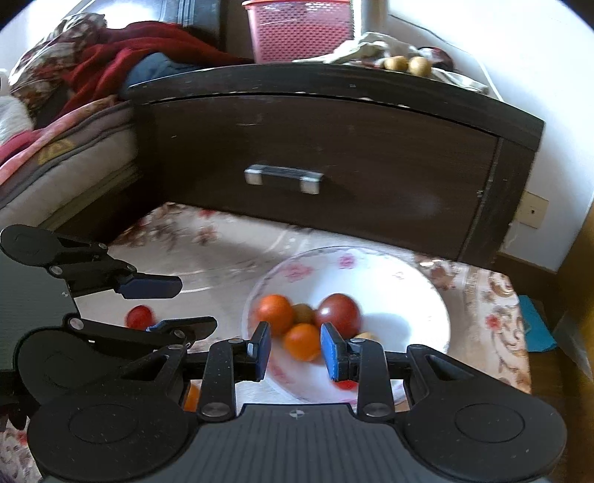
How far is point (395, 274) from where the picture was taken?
28.0cm

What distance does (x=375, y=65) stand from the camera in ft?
0.830

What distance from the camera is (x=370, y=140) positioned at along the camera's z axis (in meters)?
0.262

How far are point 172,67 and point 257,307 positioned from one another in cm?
45.2

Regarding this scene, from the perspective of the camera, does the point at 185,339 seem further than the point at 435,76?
No

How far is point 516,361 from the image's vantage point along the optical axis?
20.8 cm

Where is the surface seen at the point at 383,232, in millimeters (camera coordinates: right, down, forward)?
(103, -35, 322)

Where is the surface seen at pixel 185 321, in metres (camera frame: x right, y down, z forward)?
(-0.071, 0.037, 0.159)

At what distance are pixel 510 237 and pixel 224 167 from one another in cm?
74.0

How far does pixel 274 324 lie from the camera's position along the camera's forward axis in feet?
0.743

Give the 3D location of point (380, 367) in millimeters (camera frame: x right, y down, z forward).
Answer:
(25, 32, 78)

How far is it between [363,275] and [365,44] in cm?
27.6

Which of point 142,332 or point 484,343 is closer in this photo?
point 142,332

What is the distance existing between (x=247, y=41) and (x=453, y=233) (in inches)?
22.61

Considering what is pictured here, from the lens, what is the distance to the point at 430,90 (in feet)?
0.664

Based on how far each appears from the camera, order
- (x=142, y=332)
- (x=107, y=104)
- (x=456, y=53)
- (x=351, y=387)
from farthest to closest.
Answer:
(x=456, y=53) > (x=107, y=104) > (x=351, y=387) > (x=142, y=332)

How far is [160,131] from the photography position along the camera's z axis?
1.145ft

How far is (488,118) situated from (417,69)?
0.310 feet

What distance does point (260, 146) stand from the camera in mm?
313

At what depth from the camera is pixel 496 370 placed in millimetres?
206

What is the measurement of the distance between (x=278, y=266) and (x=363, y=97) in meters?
0.196

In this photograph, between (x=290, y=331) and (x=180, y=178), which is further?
(x=180, y=178)

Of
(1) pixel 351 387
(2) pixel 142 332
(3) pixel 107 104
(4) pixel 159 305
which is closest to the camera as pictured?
(2) pixel 142 332
